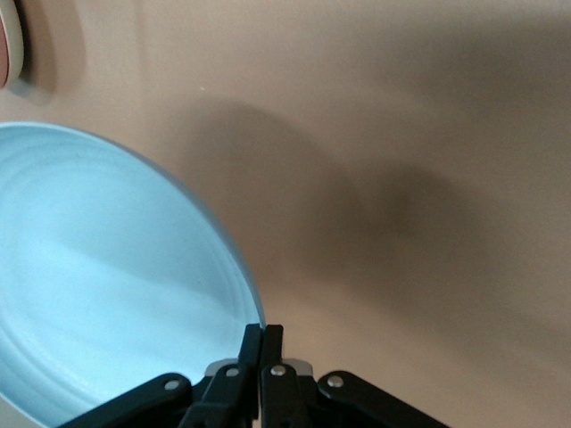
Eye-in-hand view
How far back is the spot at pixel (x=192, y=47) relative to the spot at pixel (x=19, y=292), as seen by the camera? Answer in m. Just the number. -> 0.062
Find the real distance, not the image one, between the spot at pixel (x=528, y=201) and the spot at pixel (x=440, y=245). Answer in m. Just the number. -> 0.055
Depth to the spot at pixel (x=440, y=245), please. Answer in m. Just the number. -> 0.217
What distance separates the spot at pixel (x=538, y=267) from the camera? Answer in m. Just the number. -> 0.188
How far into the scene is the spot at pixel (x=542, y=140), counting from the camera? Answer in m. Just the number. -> 0.166
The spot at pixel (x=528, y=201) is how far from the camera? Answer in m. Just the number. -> 0.179
